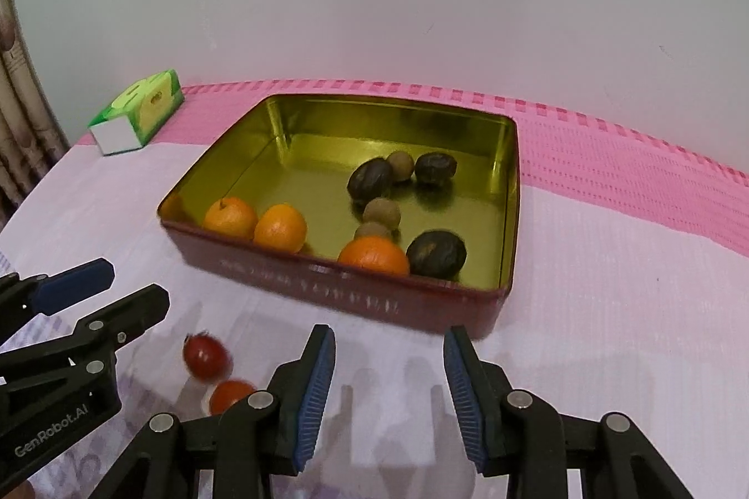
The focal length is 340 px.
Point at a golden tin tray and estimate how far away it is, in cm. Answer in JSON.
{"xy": [296, 149], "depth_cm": 31.4}
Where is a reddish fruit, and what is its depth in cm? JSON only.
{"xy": [207, 360], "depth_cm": 16.1}
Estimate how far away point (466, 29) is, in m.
0.320
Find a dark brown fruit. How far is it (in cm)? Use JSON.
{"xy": [435, 167], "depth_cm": 25.3}
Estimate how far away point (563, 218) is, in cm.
24.5
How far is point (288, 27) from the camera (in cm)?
36.9
